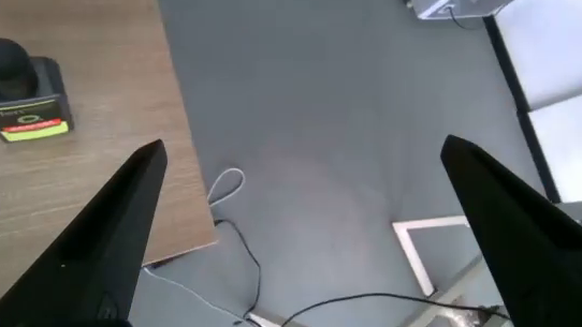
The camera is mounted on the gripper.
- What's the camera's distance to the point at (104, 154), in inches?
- About 14.8 inches from the camera.
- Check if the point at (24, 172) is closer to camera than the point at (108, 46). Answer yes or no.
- yes
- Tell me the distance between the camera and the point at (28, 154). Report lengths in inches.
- Depth: 13.4 inches.
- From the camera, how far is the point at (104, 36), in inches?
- That's 15.8 inches.
